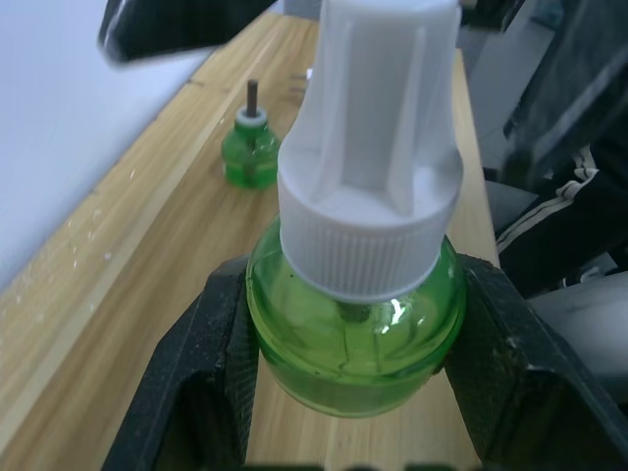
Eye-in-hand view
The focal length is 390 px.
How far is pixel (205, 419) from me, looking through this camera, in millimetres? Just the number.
61
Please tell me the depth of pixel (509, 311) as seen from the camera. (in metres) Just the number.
0.065
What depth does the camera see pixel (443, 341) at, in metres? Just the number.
0.069
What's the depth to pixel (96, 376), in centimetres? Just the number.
19.7
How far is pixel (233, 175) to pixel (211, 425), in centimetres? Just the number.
24.0
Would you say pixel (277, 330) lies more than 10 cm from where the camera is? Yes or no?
No
